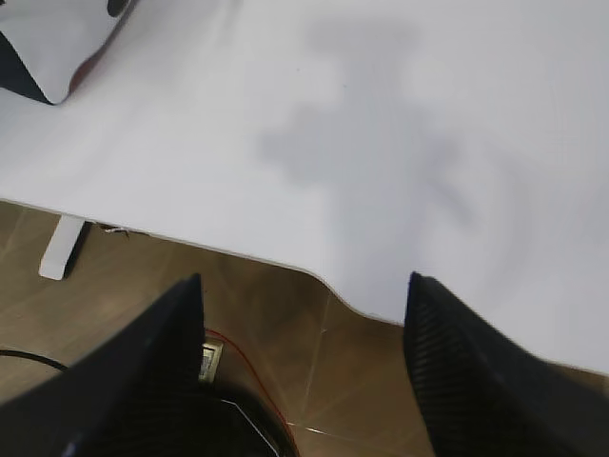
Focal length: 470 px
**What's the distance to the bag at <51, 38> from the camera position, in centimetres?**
39.2 cm

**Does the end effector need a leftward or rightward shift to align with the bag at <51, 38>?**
left

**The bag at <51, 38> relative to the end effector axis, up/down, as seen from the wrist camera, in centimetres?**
4.2 cm up

